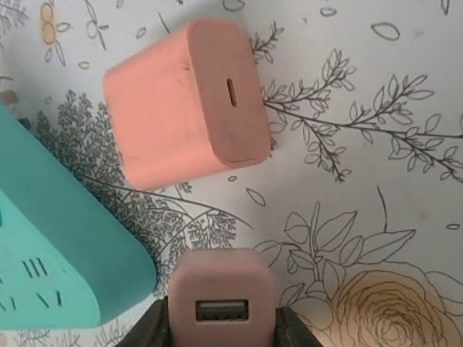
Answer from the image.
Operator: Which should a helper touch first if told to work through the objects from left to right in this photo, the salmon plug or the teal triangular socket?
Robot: The teal triangular socket.
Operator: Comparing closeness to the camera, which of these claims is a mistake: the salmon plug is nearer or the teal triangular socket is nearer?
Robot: The teal triangular socket is nearer.
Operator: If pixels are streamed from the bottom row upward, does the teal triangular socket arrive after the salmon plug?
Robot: No.
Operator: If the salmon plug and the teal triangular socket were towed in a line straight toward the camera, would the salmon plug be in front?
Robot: Yes.
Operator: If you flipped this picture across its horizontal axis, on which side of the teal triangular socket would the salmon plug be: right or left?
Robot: Right.
